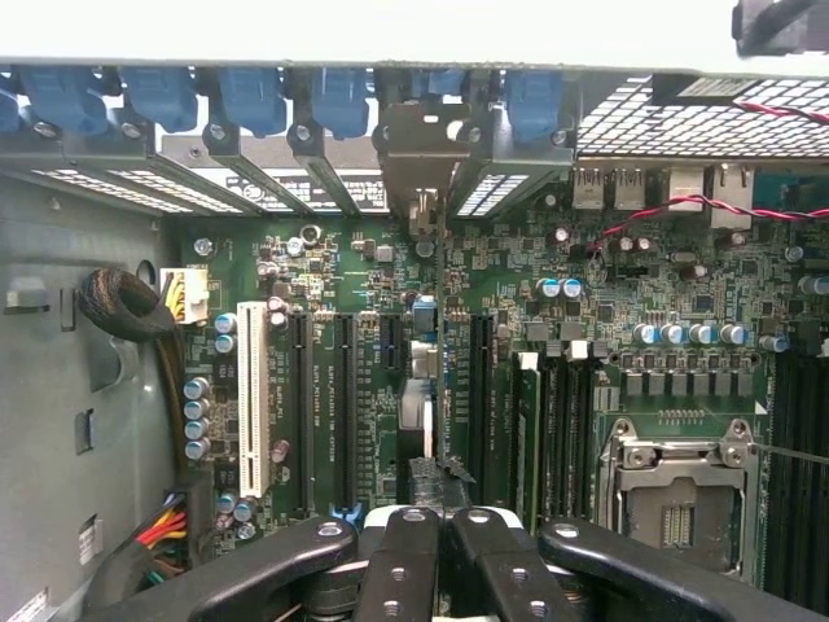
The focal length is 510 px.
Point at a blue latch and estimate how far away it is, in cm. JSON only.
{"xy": [159, 91], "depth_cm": 10.7}
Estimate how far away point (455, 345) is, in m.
0.234
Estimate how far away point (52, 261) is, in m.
0.158
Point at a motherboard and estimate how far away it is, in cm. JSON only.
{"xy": [577, 363], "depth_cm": 22.4}
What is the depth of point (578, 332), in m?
0.232
